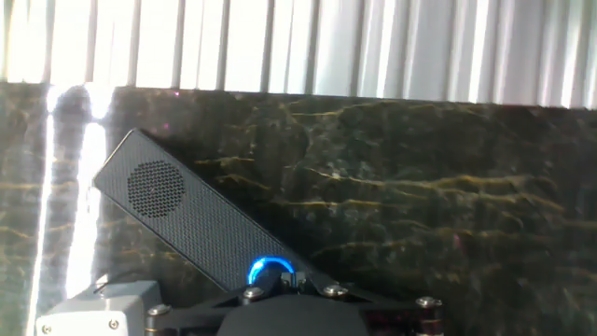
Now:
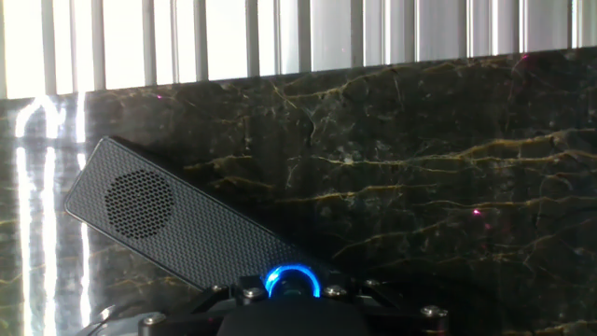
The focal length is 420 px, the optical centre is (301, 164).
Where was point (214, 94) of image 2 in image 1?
[228, 103]
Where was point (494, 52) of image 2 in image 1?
[472, 100]
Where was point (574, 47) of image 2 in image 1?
[542, 105]
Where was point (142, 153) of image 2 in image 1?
[163, 146]
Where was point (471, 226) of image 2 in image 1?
[432, 246]
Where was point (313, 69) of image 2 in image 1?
[315, 93]
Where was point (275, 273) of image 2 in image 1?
[260, 263]
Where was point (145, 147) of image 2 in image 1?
[165, 140]
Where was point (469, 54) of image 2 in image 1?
[450, 99]
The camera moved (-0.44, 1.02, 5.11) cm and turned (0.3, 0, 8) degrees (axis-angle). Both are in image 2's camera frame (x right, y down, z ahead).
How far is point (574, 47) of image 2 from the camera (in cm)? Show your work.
Match in image 1: (542, 105)
Lens distortion: small
Corrected for the turn = (542, 105) rotated by (-0.3, 0, -8) degrees = (531, 74)
Parallax in x = 531 - 574 = -43 px
Pixels from centre = 531 - 301 = 230 px
Depth = (focal length · move right - pixels from centre · move ahead) / parallax = (420 · (-0.44) - 230 · 5.11) / (-43) = (-184.8 - 1175.3) / (-43) = -1360.1 / (-43) = 31.6 cm
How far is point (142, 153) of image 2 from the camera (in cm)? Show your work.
Match in image 1: (163, 146)
Lens distortion: small
Corrected for the turn = (163, 146) rotated by (-0.3, 0, -8) degrees = (162, 168)
Parallax in x = 162 - 142 = 20 px
Pixels from centre = 162 - 301 = -139 px
Depth = (focal length · move right - pixels from centre · move ahead) / parallax = (420 · (-0.44) - (-139) · 5.11) / 20 = (-184.8 - (-710.29)) / 20 = 525.49 / 20 = 26.3 cm
